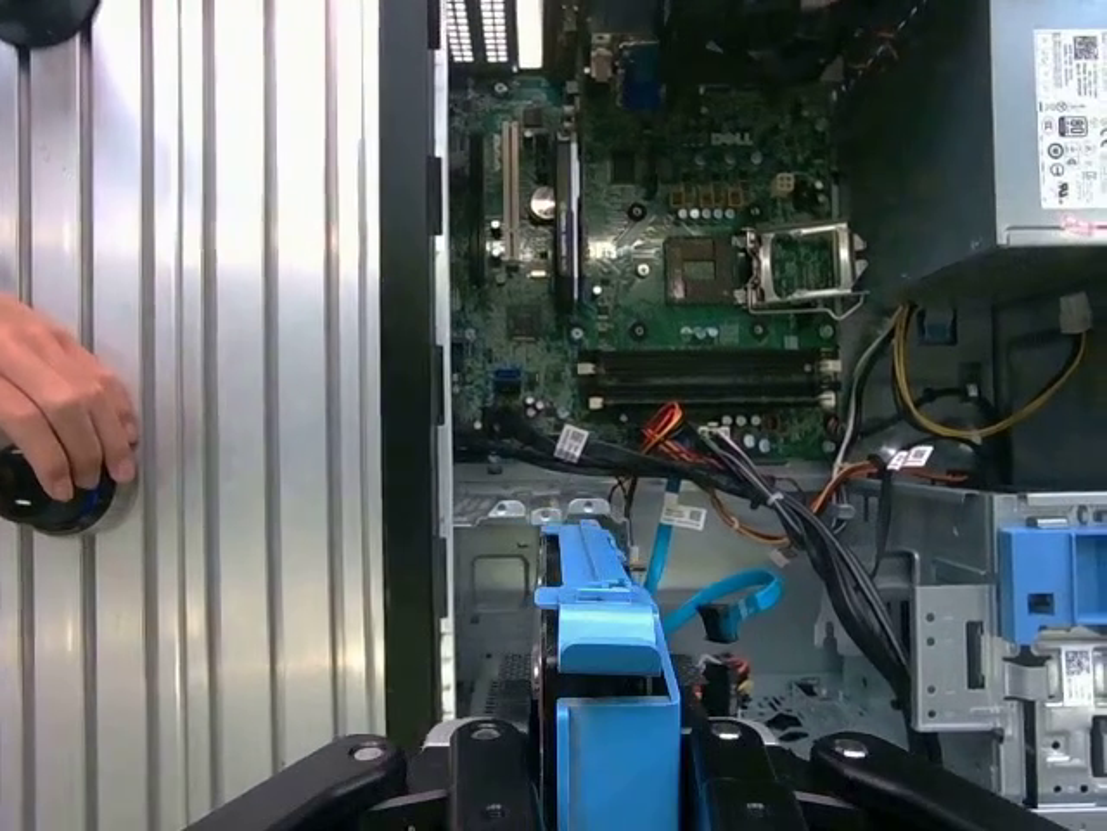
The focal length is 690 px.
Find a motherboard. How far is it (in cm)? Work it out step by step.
Location: (651, 250)
Edge pixels: (651, 44), (651, 414)
Size in pixels = 414 − 44 = 370 px
Physical size ≈ 21.9 cm
Distance = focal length × physical size / size in pixels = 690 × 21.9 / 370 = 40.8 cm
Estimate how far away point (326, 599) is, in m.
0.445
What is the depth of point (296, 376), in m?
0.447
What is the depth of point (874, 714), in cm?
40.0
